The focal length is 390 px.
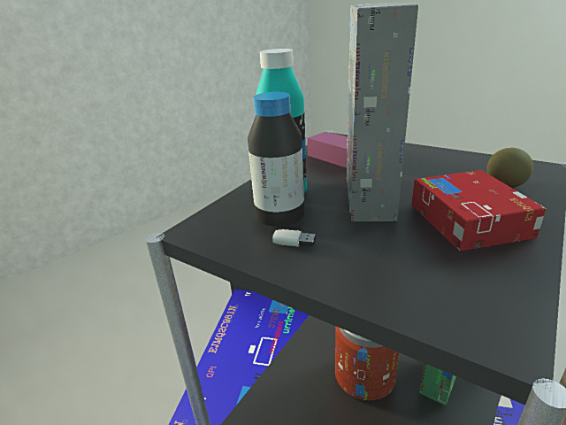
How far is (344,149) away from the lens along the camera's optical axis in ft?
1.48

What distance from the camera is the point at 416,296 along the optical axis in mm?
261

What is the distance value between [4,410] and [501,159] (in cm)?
241.8

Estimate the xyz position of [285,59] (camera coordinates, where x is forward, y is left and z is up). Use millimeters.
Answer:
(343, -2, 135)

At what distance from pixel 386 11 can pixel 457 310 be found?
0.673 ft

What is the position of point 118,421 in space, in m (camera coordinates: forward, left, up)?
(1.809, 0.767, -0.978)

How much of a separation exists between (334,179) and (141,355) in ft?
6.83

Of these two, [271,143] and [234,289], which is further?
[234,289]

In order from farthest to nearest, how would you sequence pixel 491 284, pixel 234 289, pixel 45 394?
pixel 45 394 → pixel 234 289 → pixel 491 284

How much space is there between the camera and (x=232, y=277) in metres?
0.31

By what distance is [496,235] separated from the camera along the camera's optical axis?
0.30m

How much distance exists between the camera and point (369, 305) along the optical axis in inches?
10.05

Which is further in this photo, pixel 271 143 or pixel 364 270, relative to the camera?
pixel 271 143

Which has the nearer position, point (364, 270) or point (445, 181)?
point (364, 270)

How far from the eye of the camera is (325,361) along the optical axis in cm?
59.2

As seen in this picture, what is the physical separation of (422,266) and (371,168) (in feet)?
0.29

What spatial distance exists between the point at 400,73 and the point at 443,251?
5.48 inches

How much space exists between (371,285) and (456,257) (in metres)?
0.08

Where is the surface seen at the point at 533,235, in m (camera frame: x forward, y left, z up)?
(0.308, -0.200, -0.019)

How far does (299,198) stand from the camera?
348 millimetres

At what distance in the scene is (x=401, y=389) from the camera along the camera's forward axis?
54.4 cm

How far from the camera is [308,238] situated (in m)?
0.32

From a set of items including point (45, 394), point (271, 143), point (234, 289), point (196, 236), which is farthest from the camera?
point (45, 394)
